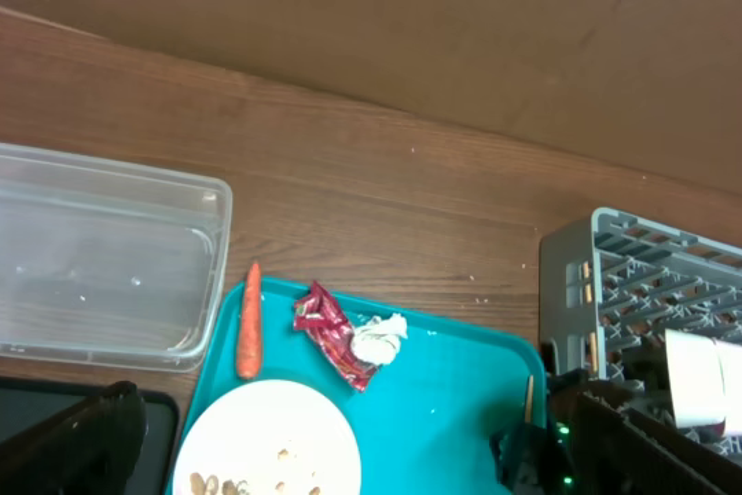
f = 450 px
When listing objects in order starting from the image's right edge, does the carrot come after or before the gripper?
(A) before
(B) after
(B)
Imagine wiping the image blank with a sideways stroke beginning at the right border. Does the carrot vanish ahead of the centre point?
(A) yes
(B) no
(B)
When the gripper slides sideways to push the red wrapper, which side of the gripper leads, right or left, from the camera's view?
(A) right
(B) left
(B)
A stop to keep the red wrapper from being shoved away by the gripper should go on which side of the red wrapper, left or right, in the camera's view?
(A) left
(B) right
(A)
